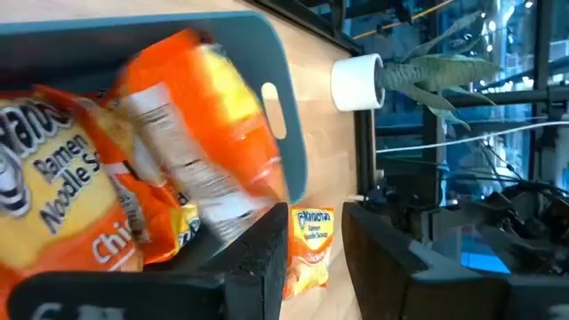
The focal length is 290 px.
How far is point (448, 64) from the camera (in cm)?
41.9
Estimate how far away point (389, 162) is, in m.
1.124
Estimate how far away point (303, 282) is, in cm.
34.8
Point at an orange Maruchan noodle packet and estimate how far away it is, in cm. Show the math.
Pixel: (311, 223)
Edge pixels: (305, 290), (312, 209)
Span in the image = sqrt((312 - 305)**2 + (290 - 209)**2) = 81 px
Physical span ~ 10.1 cm
Distance from the camera = focal length * physical span / span in the image = 290 * 10.1 / 81 = 36.2 cm
